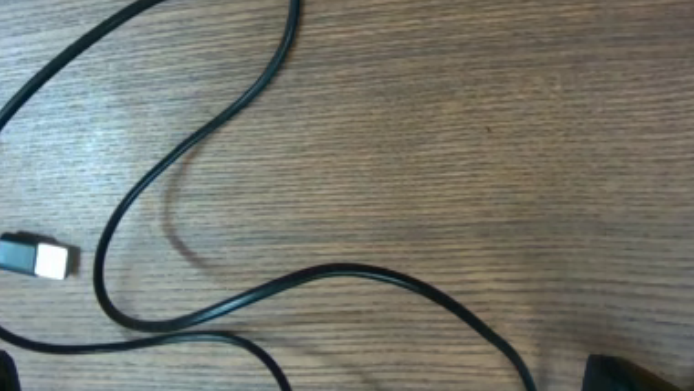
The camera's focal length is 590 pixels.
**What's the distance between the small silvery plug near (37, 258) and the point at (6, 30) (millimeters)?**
The small silvery plug near (37, 258) and the point at (6, 30) sit about 92 millimeters from each other.

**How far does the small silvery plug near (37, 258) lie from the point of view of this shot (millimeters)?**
The small silvery plug near (37, 258) has a depth from the camera of 227 millimeters.

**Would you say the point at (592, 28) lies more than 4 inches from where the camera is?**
Yes

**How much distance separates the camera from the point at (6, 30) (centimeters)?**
In this image, the depth of the point at (6, 30) is roughly 22.5 centimeters.

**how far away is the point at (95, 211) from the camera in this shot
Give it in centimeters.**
The point at (95, 211) appears at a camera distance of 22.5 centimeters.

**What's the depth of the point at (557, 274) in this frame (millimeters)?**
The point at (557, 274) appears at a camera distance of 201 millimeters.

